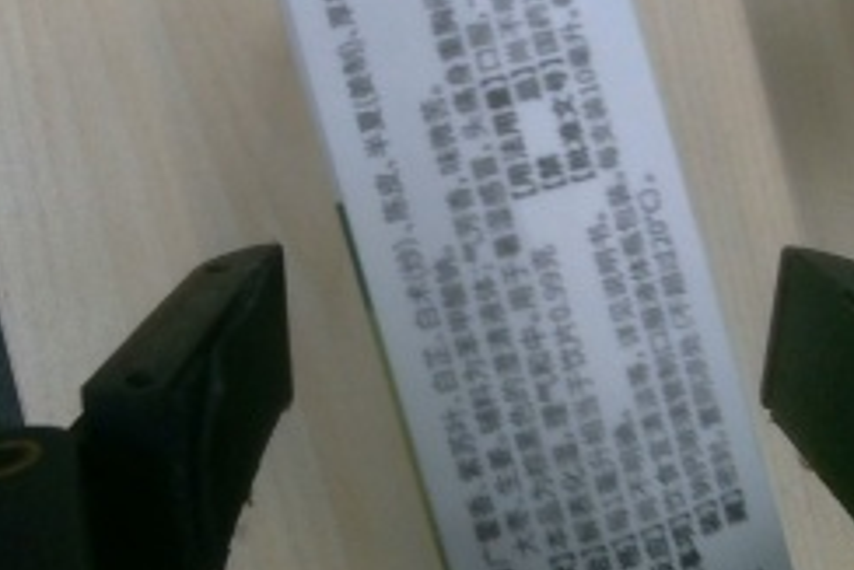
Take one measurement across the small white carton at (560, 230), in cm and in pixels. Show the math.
Physical size ≈ 2.6 cm
Edge pixels: (362, 288), (688, 193)
Apparent size = √((688 − 362)² + (288 − 193)²) = 340 px
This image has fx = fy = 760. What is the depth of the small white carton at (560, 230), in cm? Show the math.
Depth = focal length × physical size / apparent size = 760 × 2.6 / 340 = 5.8 cm
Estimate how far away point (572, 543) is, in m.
0.058
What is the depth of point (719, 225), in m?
0.162
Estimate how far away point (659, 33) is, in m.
0.160
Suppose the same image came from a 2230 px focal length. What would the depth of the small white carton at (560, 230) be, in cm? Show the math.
Depth = focal length × physical size / apparent size = 2230 × 2.6 / 340 = 17.1 cm
